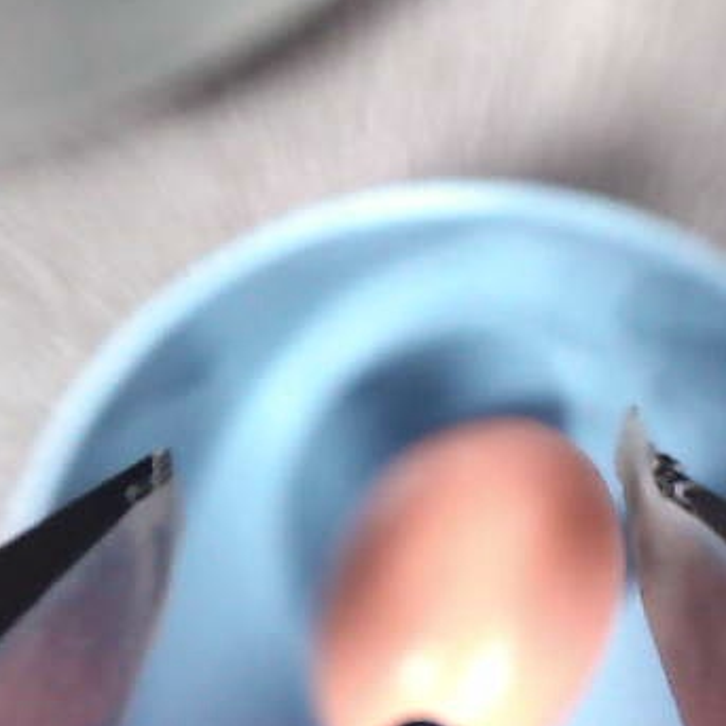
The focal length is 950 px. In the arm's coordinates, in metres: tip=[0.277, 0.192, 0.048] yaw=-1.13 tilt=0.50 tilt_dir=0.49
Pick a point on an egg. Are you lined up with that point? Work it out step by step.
Egg: at (475, 581)
Where the gripper would land: (406, 472)
Gap right in the picture ~ 0.010 m
Gap up in the picture ~ -0.015 m
Picture right, in the arm's axes = (cos(yaw), sin(yaw)) = (cos(-1.13), sin(-1.13)) = (0.427, -0.904)
Picture up, in the arm's axes = (-sin(yaw), cos(yaw)) = (0.904, 0.427)
Move = gap right * picture right + gap up * picture up = 0.010 * (0.427, -0.904) + (-0.015) * (0.904, 0.427) = (-0.009, -0.015) m
Goal = tip + move = (0.277, 0.192) + (-0.009, -0.015) = (0.268, 0.177) m
Distance to move = sqrt((-0.009)**2 + (-0.015)**2) = 0.017 m
Lined up (within 0.02 m)? 0.017 < 0.02, so yes
